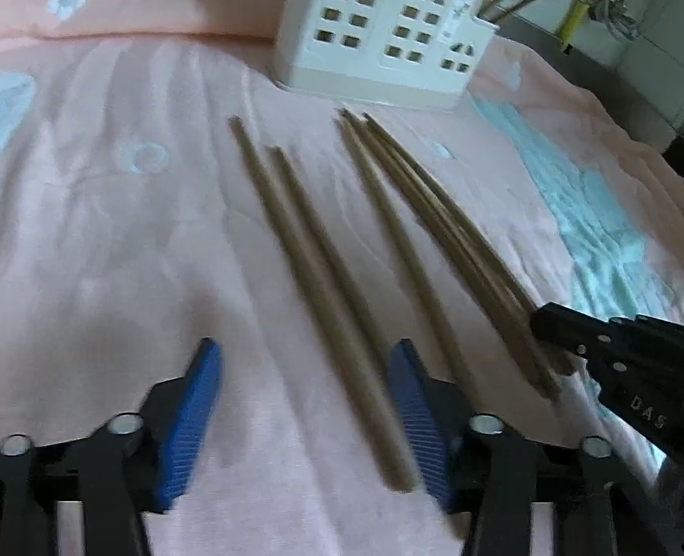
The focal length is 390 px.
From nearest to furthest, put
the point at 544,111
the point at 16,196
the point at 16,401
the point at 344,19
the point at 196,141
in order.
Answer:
the point at 16,401 < the point at 16,196 < the point at 196,141 < the point at 344,19 < the point at 544,111

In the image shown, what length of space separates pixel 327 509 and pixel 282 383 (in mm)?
53

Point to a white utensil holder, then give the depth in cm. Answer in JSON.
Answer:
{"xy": [385, 33], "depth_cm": 27.1}

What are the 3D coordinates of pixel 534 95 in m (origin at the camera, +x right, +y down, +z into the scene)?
(0.294, -0.264, 0.492)

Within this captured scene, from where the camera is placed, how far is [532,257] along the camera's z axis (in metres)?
0.259

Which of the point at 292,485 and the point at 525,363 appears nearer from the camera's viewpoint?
the point at 292,485

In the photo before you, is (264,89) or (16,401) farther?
(264,89)

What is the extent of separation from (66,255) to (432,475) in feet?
0.552

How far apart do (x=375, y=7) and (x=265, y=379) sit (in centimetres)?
27.2

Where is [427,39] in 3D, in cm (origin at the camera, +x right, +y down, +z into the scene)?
(7.8, -19.9, 28.6)

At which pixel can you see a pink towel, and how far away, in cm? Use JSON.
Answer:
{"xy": [46, 250], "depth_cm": 14.4}

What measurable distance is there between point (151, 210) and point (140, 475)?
5.74 inches

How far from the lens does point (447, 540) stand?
5.11 inches

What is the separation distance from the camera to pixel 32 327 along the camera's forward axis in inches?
4.84

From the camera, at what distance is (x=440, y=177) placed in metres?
0.281

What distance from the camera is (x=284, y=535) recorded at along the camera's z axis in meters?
0.116

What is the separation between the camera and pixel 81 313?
13.6 centimetres

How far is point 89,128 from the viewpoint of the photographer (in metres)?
0.197

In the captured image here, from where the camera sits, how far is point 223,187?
8.02 inches
